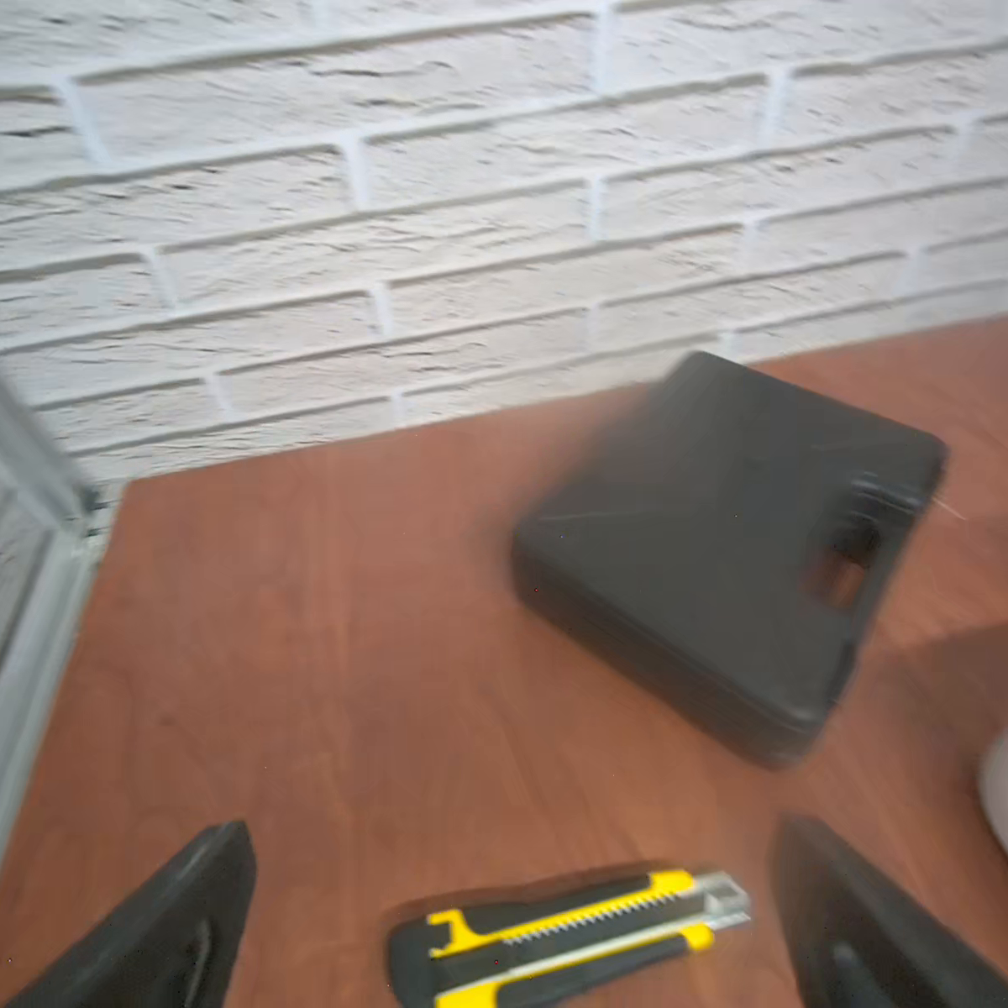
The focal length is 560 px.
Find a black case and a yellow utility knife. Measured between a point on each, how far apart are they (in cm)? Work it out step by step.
Black case: pixel (710, 554), depth: about 31.8 cm
Yellow utility knife: pixel (497, 953), depth: about 24.9 cm
Gap in the image plane: about 19.9 cm
Depth gap = 31.8 - 24.9 = 6.9 cm
Straight-line distance = sqrt(gap in the image plane^2 + depth gap^2) = sqrt(19.9^2 + 6.9^2) = 21.1 cm
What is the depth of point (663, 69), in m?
0.404
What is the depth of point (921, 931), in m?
0.065
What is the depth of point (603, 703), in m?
0.336
